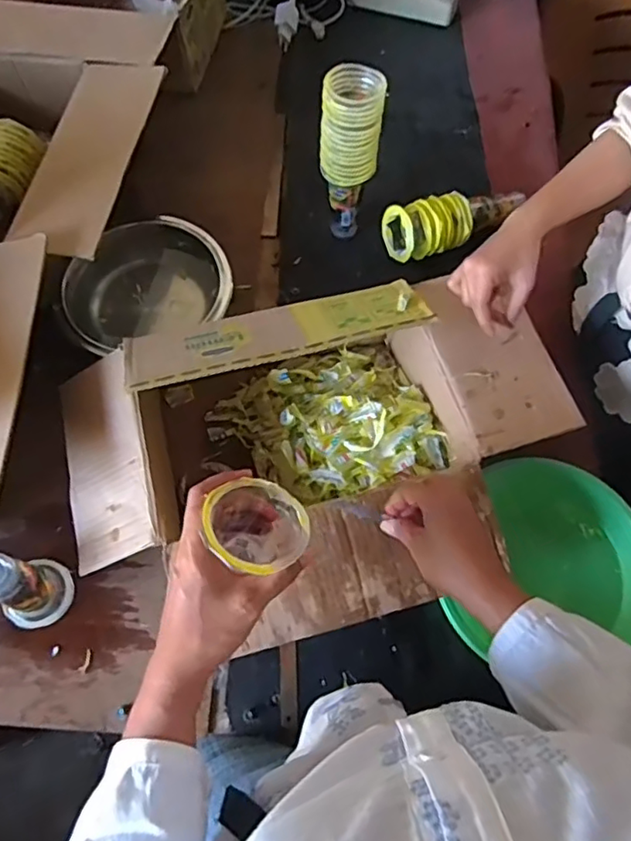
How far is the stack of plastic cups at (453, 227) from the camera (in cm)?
86.1
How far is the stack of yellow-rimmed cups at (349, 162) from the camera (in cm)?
78.9
